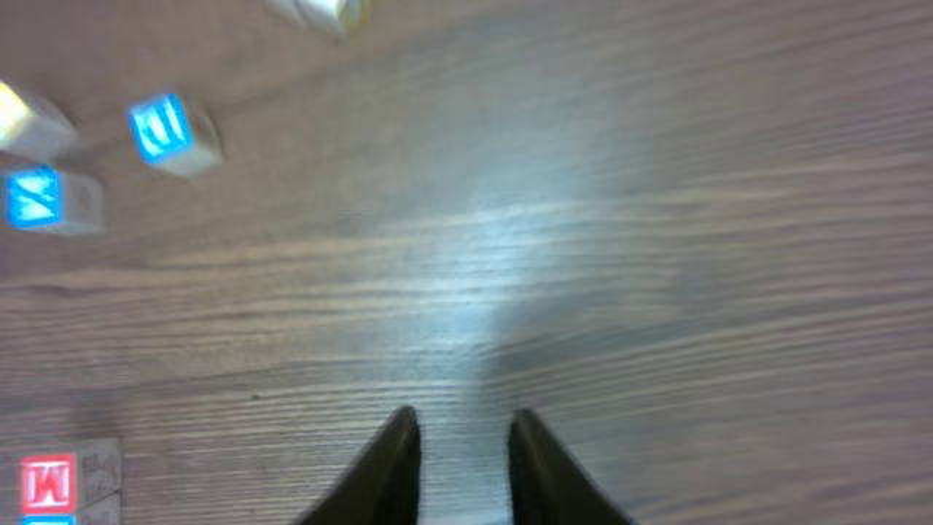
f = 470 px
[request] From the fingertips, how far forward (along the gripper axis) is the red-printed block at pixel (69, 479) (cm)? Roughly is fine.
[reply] ~10 centimeters
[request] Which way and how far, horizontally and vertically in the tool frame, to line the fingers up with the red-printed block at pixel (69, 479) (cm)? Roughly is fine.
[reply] left by 21 centimeters / down by 14 centimeters
